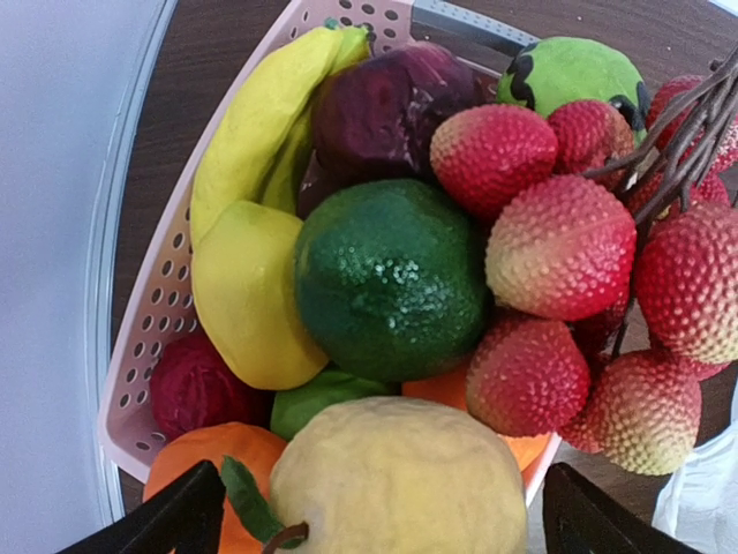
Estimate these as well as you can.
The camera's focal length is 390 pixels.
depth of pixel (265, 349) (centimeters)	13.7
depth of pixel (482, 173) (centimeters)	9.6
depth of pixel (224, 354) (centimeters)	14.4
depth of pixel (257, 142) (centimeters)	14.4
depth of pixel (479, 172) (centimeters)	9.6
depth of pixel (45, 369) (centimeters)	23.1
